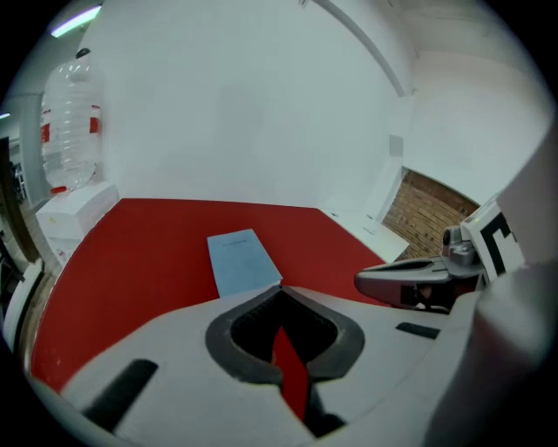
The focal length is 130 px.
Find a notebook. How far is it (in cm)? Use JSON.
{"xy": [241, 260], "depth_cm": 35.1}
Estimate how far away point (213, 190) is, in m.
0.599
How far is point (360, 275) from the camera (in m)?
0.137
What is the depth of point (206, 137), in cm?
46.2
